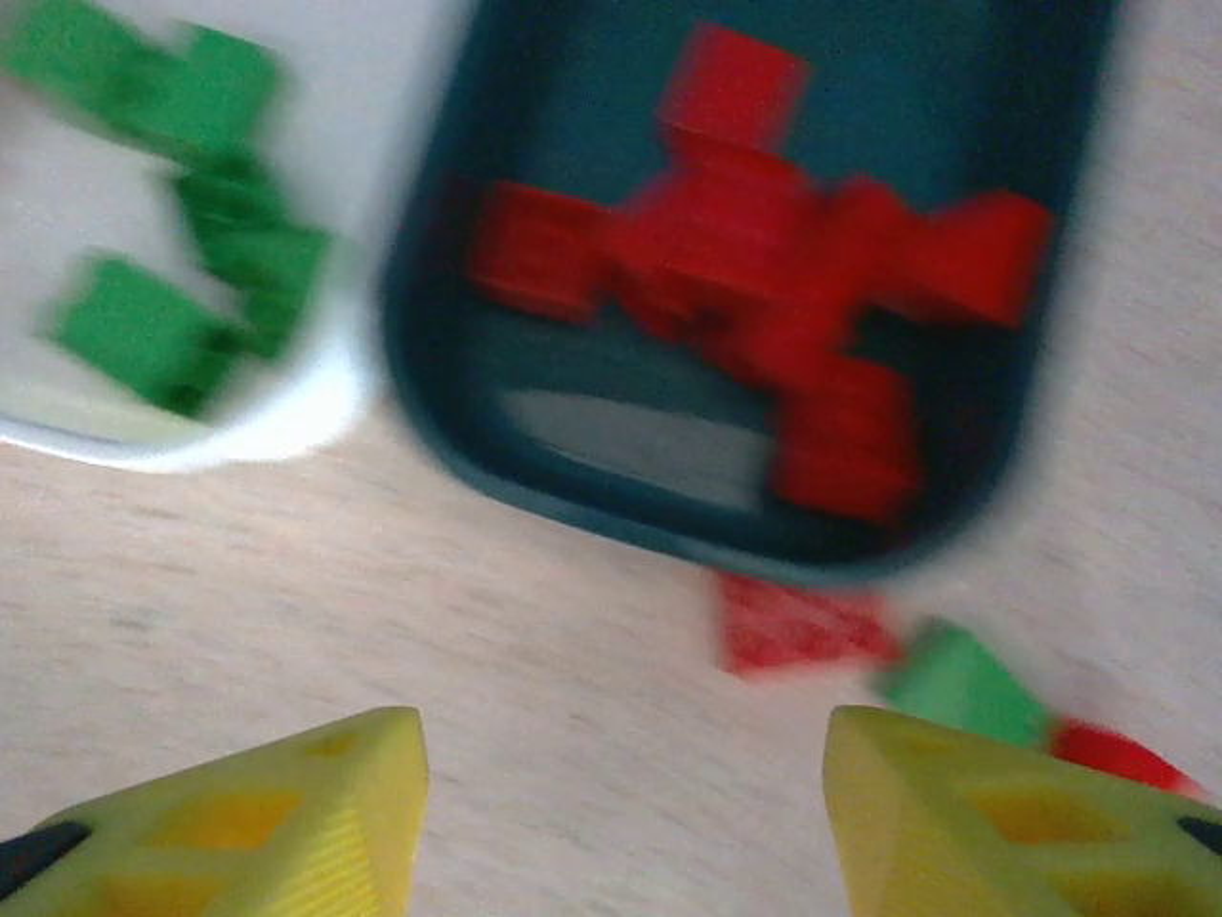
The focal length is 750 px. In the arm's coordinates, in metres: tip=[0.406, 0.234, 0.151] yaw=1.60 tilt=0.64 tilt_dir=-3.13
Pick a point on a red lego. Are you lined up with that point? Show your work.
Red lego: at (537, 256)
Going straight down, the gripper lands at: (617, 661)
Gap right in the picture ≈ -0.023 m
Gap up in the picture ≈ 0.119 m
Picture right, in the arm's axes = (cos(yaw), sin(yaw)) = (cos(1.60), sin(1.60)) = (-0.029, 1.000)
Picture up, in the arm's axes = (-sin(yaw), cos(yaw)) = (-1.000, -0.029)
Move = gap right × picture right + gap up × picture up = -0.023 × (-0.029, 1.000) + 0.119 × (-1.000, -0.029) = (-0.118, -0.026) m
Target = tip + move = (0.406, 0.234) + (-0.118, -0.026) = (0.288, 0.208) m
Length of the move = √((-0.118)² + (-0.026)²) = 0.121 m
Lined up (within 0.02 m)? 0.121 ≥ 0.02, so no
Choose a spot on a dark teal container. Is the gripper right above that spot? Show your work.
Dark teal container: at (600, 428)
Going straight down, the gripper lands at: (617, 661)
Gap right in the picture ≈ -0.005 m
Gap up in the picture ≈ 0.072 m
Picture right, in the arm's axes = (cos(yaw), sin(yaw)) = (cos(1.60), sin(1.60)) = (-0.029, 1.000)
Picture up, in the arm's axes = (-sin(yaw), cos(yaw)) = (-1.000, -0.029)
Move = gap right × picture right + gap up × picture up = -0.005 × (-0.029, 1.000) + 0.072 × (-1.000, -0.029) = (-0.072, -0.007) m
Target = tip + move = (0.406, 0.234) + (-0.072, -0.007) = (0.334, 0.227) m
Length of the move = √((-0.072)² + (-0.007)²) = 0.072 m
Lined up (within 0.02 m)? 0.072 ≥ 0.02, so no
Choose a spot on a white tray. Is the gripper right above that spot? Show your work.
White tray: at (371, 62)
Going straight down, the gripper lands at: (617, 661)
Gap right in the picture ≈ -0.081 m
Gap up in the picture ≈ 0.197 m
Picture right, in the arm's axes = (cos(yaw), sin(yaw)) = (cos(1.60), sin(1.60)) = (-0.029, 1.000)
Picture up, in the arm's axes = (-sin(yaw), cos(yaw)) = (-1.000, -0.029)
Move = gap right × picture right + gap up × picture up = -0.081 × (-0.029, 1.000) + 0.197 × (-1.000, -0.029) = (-0.195, -0.087) m
Target = tip + move = (0.406, 0.234) + (-0.195, -0.087) = (0.211, 0.147) m
Length of the move = √((-0.195)² + (-0.087)²) = 0.214 m
Lined up (within 0.02 m)? 0.214 ≥ 0.02, so no
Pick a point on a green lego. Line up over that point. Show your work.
Green lego: at (138, 329)
Going straight down, the gripper lands at: (617, 661)
Gap right in the picture ≈ -0.133 m
Gap up in the picture ≈ 0.094 m
Picture right, in the arm's axes = (cos(yaw), sin(yaw)) = (cos(1.60), sin(1.60)) = (-0.029, 1.000)
Picture up, in the arm's axes = (-sin(yaw), cos(yaw)) = (-1.000, -0.029)
Move = gap right × picture right + gap up × picture up = -0.133 × (-0.029, 1.000) + 0.094 × (-1.000, -0.029) = (-0.090, -0.136) m
Target = tip + move = (0.406, 0.234) + (-0.090, -0.136) = (0.316, 0.098) m
Length of the move = √((-0.090)² + (-0.136)²) = 0.163 m
Lined up before the move (within 0.02 m)? 0.163 ≥ 0.02, so no
